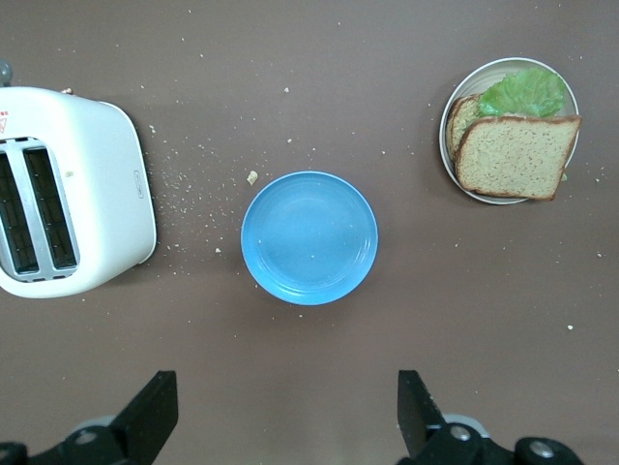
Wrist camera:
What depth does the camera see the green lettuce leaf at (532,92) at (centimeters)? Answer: Its depth is about 48.6 cm.
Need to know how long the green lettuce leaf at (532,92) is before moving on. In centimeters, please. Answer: It measures roughly 9.8 cm.
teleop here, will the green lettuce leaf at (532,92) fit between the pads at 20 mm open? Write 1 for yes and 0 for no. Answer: 0
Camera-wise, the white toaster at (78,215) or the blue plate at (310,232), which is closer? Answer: Should be the white toaster.
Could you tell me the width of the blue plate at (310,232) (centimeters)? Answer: The blue plate at (310,232): about 19.8 cm.
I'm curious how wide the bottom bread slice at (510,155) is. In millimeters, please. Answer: Around 141 mm, I'd say.
